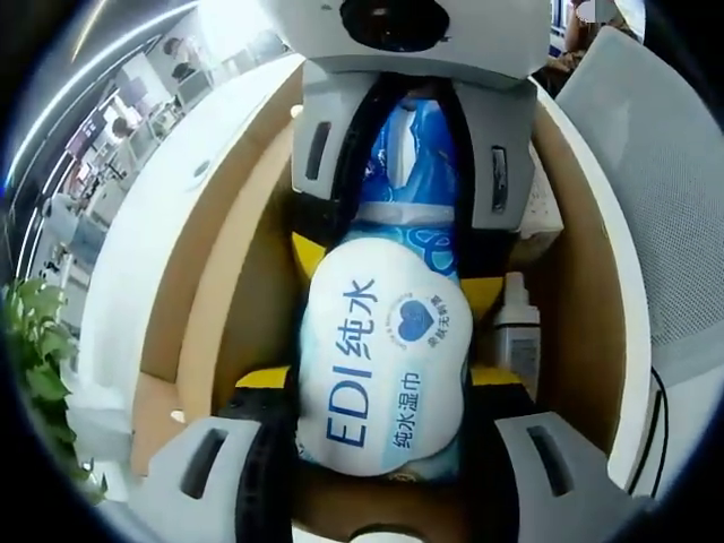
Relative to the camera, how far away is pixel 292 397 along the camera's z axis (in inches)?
3.28

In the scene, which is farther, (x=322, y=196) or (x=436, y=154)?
(x=436, y=154)

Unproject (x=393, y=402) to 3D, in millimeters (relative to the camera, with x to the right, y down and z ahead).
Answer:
(8, 55, 83)

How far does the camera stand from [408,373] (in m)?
0.086

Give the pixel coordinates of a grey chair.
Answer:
(668, 192)

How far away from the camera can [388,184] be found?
0.133 m

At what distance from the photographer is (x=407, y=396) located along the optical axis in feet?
0.271

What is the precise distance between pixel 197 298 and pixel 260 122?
20.9cm

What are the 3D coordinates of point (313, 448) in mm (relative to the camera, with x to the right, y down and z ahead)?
(-27, 86, 84)

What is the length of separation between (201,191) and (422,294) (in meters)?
0.241

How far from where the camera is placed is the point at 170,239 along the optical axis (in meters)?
0.257

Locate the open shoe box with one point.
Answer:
(214, 260)

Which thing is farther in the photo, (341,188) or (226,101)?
(226,101)

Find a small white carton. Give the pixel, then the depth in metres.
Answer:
(545, 216), 0.100 metres

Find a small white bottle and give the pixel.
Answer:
(516, 328)

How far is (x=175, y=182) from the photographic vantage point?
1.093 ft

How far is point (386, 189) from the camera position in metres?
0.132

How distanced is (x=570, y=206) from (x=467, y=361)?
96mm

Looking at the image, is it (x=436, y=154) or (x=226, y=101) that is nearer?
(x=436, y=154)

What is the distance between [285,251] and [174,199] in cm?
37.1

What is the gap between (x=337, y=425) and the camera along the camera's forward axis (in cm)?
8.4
